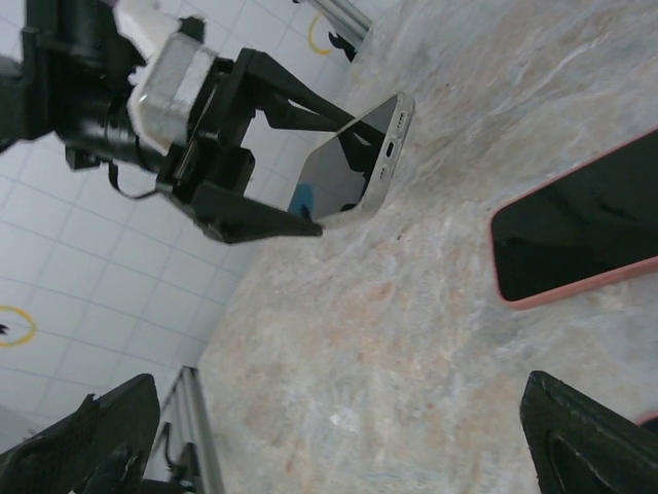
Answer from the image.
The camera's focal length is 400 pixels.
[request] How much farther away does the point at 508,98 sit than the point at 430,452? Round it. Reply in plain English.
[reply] The point at 508,98 sits 8 cm further back.
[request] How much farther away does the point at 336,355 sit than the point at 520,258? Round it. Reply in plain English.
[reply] The point at 336,355 sits 13 cm further back.
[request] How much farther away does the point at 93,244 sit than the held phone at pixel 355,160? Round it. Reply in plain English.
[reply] The point at 93,244 sits 43 cm further back.
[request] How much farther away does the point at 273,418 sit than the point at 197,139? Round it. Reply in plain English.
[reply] The point at 273,418 sits 17 cm further back.
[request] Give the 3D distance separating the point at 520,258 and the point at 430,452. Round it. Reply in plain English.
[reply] It comes to 13 cm.
